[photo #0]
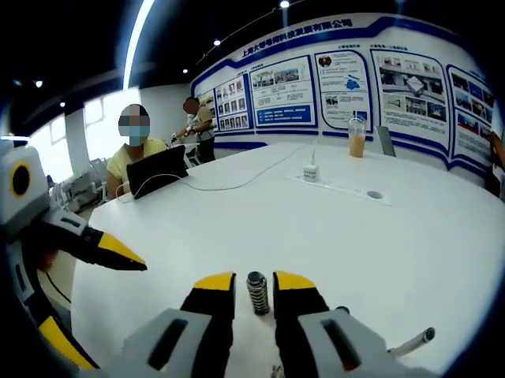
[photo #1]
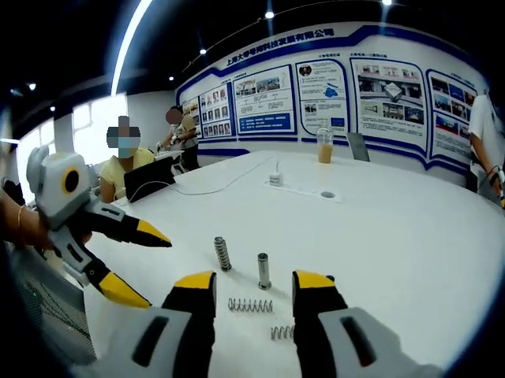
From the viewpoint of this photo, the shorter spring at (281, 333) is 0.127 m away.
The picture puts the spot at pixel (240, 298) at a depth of 0.181 m.
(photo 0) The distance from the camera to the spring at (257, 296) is 0.115 m.
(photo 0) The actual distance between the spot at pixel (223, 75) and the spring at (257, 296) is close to 3.781 m.
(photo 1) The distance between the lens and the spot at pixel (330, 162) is 0.779 m.
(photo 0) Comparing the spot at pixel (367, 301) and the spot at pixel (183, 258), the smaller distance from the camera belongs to the spot at pixel (367, 301).
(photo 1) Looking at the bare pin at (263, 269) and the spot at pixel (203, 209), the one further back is the spot at pixel (203, 209).
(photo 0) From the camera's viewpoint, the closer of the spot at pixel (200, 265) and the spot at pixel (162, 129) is the spot at pixel (200, 265).
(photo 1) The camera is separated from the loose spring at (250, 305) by 0.167 m.
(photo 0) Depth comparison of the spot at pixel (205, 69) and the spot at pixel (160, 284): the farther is the spot at pixel (205, 69).
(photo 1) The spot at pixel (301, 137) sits 2.178 m from the camera.
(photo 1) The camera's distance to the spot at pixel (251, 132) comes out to 2.716 m.
